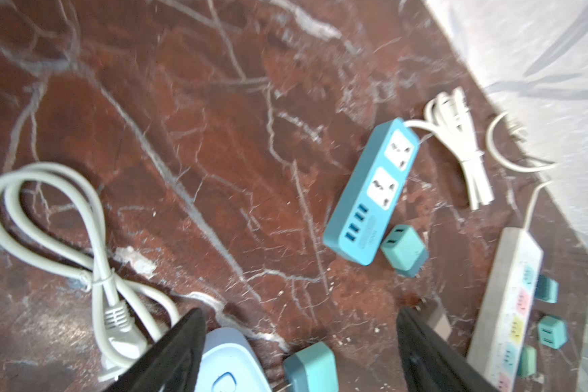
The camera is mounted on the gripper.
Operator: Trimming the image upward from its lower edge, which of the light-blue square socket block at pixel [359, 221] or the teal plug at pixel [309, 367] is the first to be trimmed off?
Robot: the teal plug
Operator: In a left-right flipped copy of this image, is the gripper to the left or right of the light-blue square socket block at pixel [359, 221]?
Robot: right
